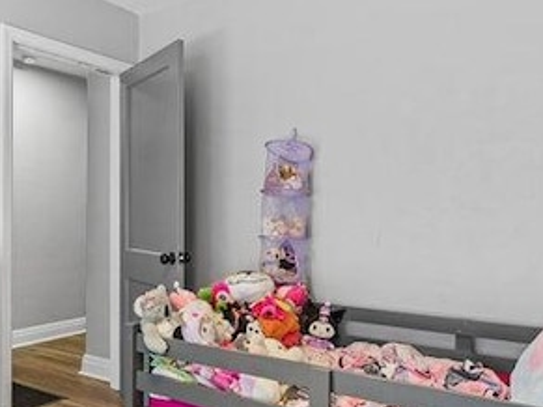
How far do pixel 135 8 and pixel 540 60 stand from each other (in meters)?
2.34

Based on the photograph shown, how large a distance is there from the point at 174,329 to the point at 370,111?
1.43 m

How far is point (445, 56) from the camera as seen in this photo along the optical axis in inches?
102

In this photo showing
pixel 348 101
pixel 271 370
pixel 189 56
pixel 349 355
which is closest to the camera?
pixel 271 370

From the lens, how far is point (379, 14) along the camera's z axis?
2762mm

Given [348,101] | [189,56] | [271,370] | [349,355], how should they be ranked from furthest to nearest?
[189,56] → [348,101] → [349,355] → [271,370]

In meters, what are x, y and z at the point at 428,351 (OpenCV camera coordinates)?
(0.68, 0.66, 2.51)

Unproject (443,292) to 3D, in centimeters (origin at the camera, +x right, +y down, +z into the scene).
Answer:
(76, 40, 257)

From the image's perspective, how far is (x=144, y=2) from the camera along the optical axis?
3404mm

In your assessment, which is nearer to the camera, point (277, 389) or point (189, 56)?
point (277, 389)

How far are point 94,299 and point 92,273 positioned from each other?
0.60 feet

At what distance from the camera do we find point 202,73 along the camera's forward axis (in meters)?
3.30

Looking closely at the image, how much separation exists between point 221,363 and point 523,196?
143 centimetres

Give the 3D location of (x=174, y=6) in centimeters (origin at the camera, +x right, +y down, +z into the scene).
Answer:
(-61, -121, 343)

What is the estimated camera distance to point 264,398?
6.03 ft

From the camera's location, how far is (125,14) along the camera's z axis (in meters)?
3.51

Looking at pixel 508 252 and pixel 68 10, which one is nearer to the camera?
pixel 508 252

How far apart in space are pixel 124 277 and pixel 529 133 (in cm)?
226

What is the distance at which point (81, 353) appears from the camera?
428 cm

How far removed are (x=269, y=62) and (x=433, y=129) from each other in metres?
0.97

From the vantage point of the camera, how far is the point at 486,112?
250 centimetres

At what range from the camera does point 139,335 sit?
210 centimetres

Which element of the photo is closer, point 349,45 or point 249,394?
point 249,394
